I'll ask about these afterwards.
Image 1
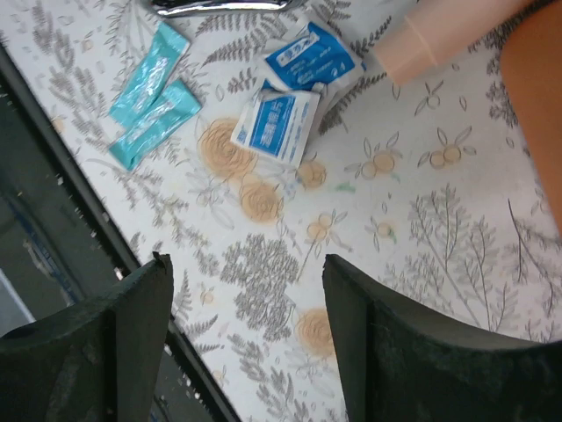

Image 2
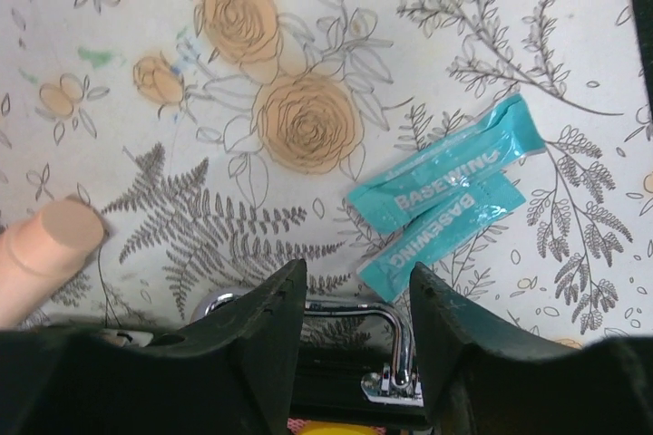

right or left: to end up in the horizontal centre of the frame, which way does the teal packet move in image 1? right
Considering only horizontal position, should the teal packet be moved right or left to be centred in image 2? left
